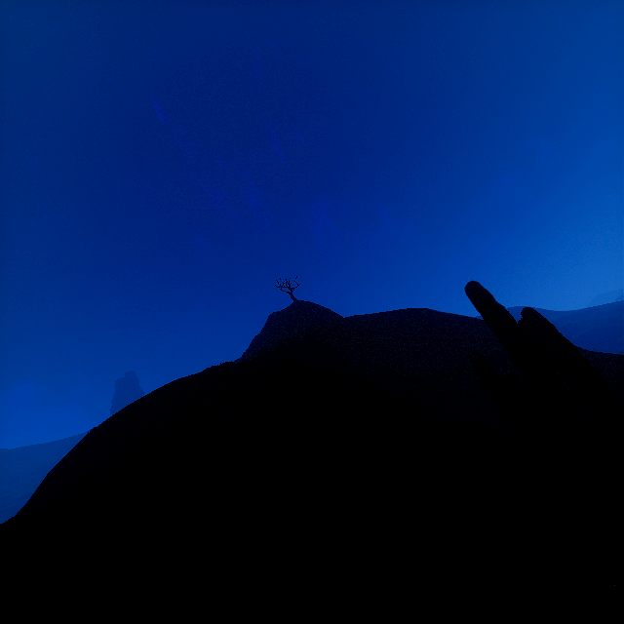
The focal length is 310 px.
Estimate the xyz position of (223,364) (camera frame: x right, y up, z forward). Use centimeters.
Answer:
(-325, -192, 1151)

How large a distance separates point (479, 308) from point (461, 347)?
58.1 ft

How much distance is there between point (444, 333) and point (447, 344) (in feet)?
3.64

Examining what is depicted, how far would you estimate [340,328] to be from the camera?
21.8 m

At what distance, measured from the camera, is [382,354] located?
790 inches

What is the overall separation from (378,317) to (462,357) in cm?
717

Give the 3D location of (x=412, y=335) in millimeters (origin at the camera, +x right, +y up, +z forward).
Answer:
(7621, -1804, 23562)

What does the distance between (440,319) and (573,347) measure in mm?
20070

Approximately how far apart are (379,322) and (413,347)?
11.2 feet

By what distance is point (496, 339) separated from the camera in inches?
847

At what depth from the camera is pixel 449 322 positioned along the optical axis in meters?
24.1

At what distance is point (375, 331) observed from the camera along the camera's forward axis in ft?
74.4

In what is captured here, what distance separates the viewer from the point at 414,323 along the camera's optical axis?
24500 mm

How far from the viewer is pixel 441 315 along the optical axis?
2488cm

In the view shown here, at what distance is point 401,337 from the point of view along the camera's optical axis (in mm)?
23453

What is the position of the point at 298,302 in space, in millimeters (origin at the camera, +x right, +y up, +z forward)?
(-1453, 1022, 34438)

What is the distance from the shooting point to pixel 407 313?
25547 millimetres
